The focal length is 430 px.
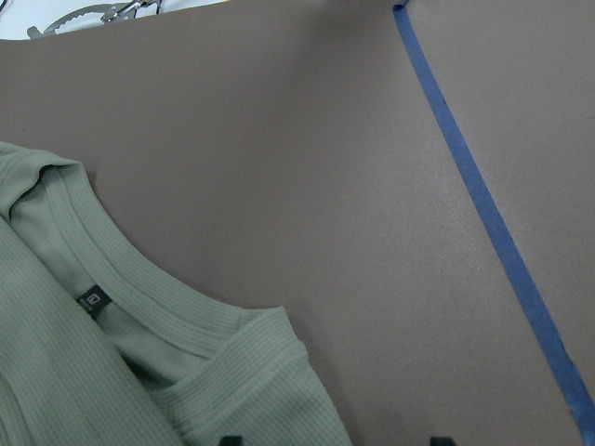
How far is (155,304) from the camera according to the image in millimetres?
212

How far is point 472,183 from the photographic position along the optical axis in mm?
230

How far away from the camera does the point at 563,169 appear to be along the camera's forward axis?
8.97 inches

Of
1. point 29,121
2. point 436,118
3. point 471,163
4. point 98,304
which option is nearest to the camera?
point 98,304

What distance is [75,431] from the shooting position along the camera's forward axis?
184 mm

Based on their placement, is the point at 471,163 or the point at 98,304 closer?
the point at 98,304

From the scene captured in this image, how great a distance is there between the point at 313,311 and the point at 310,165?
90mm

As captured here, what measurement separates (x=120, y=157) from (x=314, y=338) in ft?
0.569

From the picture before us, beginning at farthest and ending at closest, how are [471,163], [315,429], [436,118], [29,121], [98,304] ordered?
[29,121] → [436,118] → [471,163] → [98,304] → [315,429]

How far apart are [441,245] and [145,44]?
27.9cm

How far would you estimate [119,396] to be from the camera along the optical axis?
188 mm

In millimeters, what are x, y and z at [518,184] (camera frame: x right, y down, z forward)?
(116, -20, 226)

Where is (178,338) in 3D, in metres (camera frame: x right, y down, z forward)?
(-0.056, 0.055, 0.201)

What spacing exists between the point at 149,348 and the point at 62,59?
268 mm

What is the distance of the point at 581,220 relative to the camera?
0.688ft

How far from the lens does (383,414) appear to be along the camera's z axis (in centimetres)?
17.2

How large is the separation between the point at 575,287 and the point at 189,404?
0.178m

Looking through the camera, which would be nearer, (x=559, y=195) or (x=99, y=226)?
(x=559, y=195)

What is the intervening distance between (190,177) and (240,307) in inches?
3.62

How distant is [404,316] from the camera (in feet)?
0.638

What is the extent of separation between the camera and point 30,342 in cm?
20.7

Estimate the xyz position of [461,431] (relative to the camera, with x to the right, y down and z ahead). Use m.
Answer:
(0.063, 0.081, 0.165)
